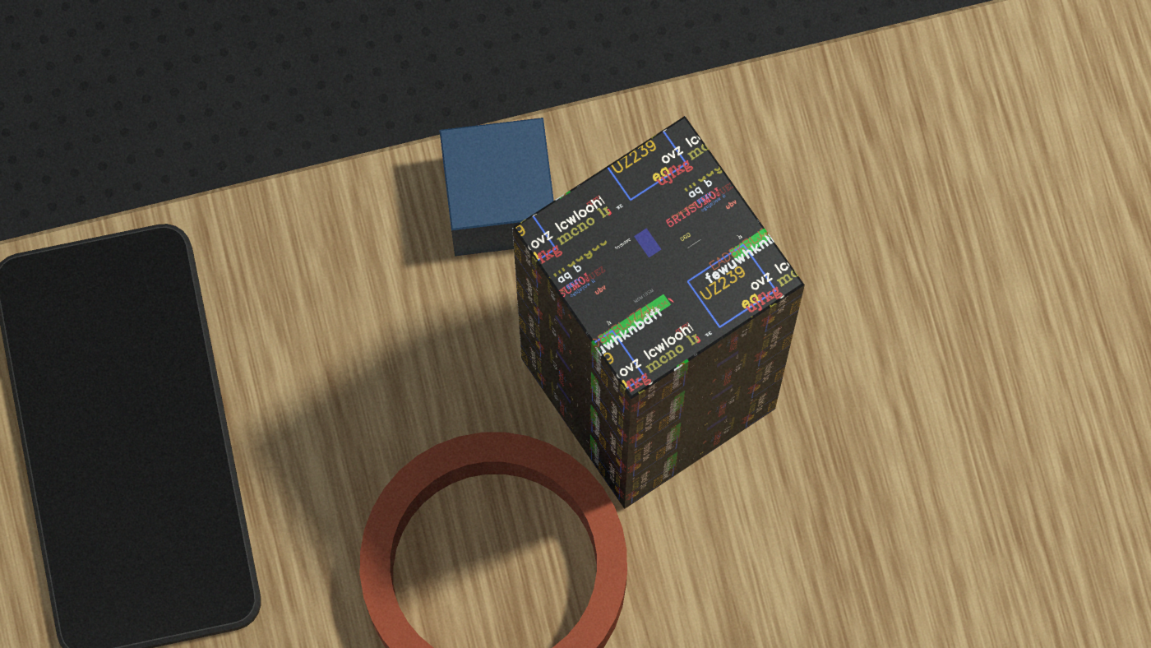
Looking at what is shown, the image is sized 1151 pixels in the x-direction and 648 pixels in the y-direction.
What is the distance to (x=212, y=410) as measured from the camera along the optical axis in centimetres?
140.5

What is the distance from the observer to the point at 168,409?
4.609 feet

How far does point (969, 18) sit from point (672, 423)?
0.241m

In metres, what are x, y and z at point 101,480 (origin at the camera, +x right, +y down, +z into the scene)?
(-0.177, 0.058, 1.398)

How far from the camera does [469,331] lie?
1.420 metres

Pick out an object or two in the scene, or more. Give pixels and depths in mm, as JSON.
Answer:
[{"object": "block", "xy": [494, 181], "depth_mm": 1393}]

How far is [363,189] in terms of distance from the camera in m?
1.433

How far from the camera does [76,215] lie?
215.5cm

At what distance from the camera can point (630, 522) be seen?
1.403 m

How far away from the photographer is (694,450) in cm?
138.2

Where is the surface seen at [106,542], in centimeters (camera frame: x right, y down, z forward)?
(-17.4, 8.1, 139.3)

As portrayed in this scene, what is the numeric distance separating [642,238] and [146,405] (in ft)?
0.856

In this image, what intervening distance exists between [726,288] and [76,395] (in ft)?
0.986

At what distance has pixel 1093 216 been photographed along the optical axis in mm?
1430
